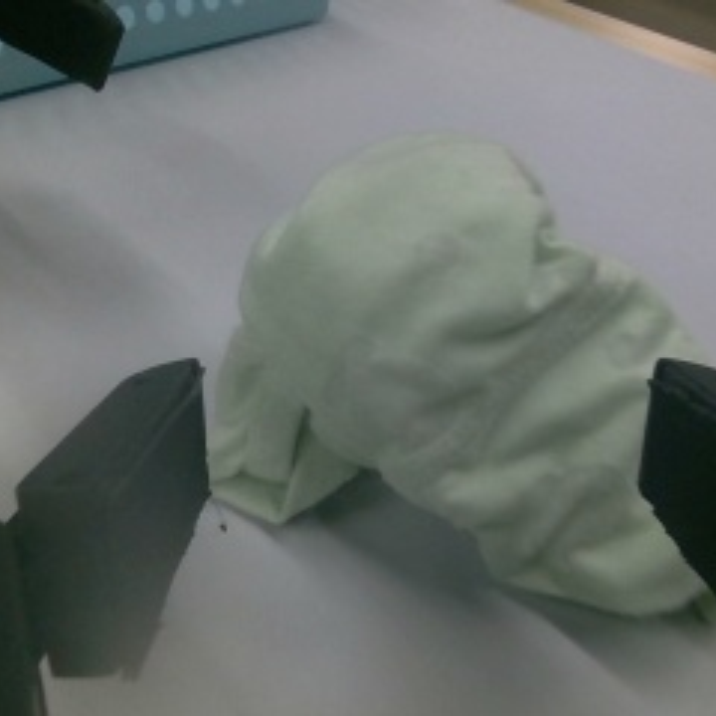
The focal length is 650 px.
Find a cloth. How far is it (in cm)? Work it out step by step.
Pixel: (451, 374)
Endpoints: (461, 530), (548, 201)
Span in the image = sqrt((548 - 461)**2 + (530 - 201)**2) = 340 px
Actual span ~ 6.6 cm
Distance from the camera = focal length * actual span / span in the image = 650 * 6.6 / 340 = 12.6 cm
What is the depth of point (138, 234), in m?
0.222
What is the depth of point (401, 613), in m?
0.133
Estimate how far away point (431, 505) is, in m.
0.129
